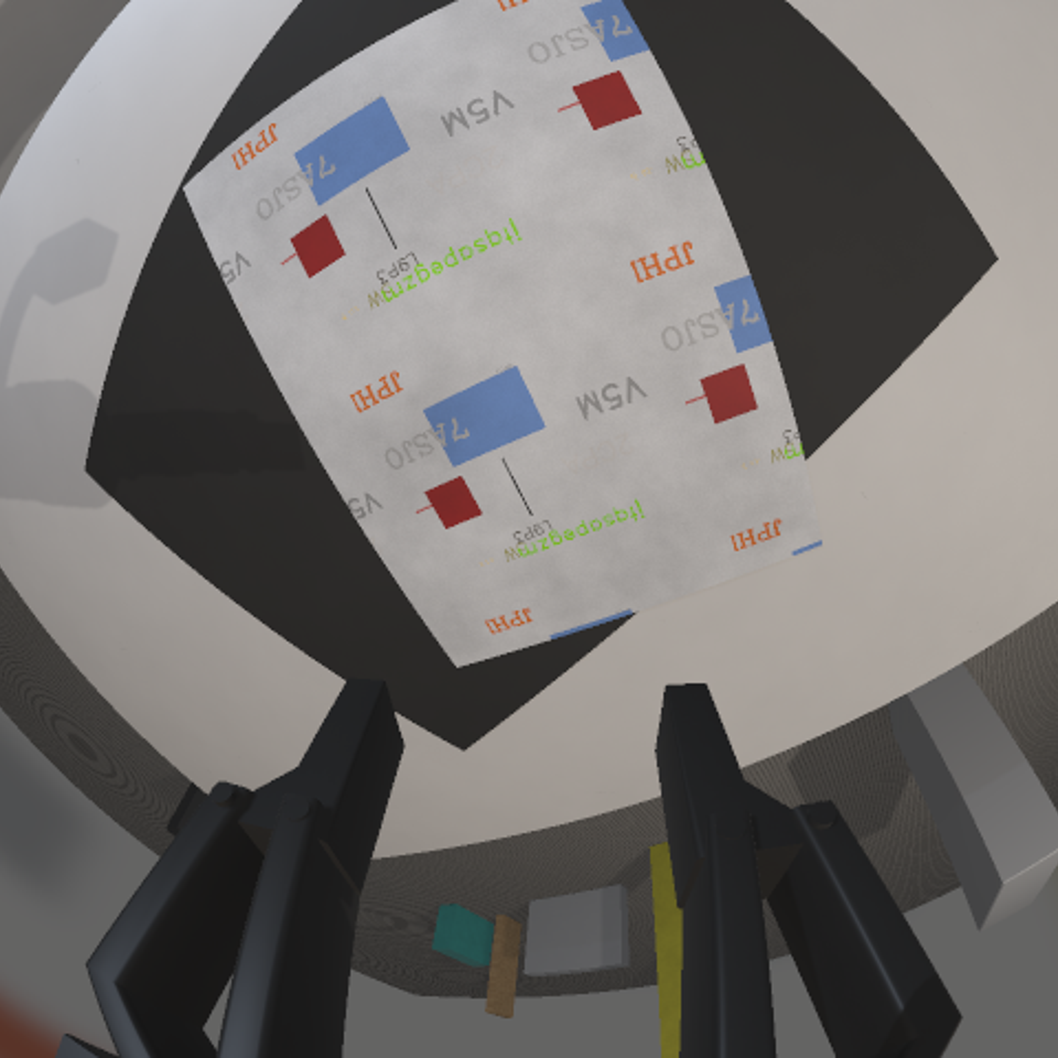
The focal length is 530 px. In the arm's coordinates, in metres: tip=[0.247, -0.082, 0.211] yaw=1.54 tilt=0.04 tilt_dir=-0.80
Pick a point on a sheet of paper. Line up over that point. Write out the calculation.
Sheet of paper: at (514, 322)
Spot straight below the gripper: (557, 464)
Gap right in the picture ≈ -0.017 m
Gap up in the picture ≈ 0.063 m
Picture right, in the arm's axes = (cos(yaw), sin(yaw)) = (cos(1.54), sin(1.54)) = (0.031, 1.000)
Picture up, in the arm's axes = (-sin(yaw), cos(yaw)) = (-1.000, 0.031)
Move = gap right × picture right + gap up × picture up = -0.017 × (0.031, 1.000) + 0.063 × (-1.000, 0.031) = (-0.064, -0.015) m
Target = tip + move = (0.247, -0.082) + (-0.064, -0.015) = (0.183, -0.097) m
Length of the move = √((-0.064)² + (-0.015)²) = 0.066 m
Lined up before moving (within 0.02 m)? 0.066 ≥ 0.02, so no
